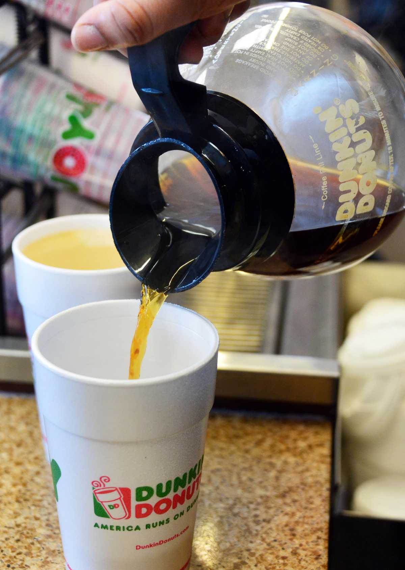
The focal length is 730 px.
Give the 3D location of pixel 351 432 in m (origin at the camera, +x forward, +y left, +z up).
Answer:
(0.95, -0.19, -0.19)

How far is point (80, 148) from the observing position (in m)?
0.82

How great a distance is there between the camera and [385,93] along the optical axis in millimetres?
567

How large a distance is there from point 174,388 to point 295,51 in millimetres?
270

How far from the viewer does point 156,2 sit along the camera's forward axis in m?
0.40

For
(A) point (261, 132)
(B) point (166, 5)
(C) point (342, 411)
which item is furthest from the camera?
(C) point (342, 411)

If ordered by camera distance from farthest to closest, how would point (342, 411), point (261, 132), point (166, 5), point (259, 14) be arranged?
1. point (342, 411)
2. point (259, 14)
3. point (261, 132)
4. point (166, 5)

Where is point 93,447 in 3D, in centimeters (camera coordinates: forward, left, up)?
(46, 7, -10)

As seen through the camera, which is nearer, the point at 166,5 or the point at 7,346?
the point at 166,5

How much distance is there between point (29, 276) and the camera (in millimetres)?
622

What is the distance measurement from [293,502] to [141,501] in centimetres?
23

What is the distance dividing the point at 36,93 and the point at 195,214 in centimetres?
36

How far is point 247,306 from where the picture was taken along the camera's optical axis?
3.22 feet

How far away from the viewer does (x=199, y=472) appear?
51 centimetres

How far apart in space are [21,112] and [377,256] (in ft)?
3.31

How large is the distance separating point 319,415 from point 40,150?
427mm

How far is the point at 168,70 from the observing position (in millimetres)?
430

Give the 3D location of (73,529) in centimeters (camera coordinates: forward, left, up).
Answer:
(51, 9, -17)

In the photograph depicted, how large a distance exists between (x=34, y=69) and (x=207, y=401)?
0.53 metres

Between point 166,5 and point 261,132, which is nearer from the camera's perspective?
point 166,5

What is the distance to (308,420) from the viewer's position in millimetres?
775

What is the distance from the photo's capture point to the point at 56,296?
0.61 m

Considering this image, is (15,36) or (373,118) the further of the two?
(15,36)
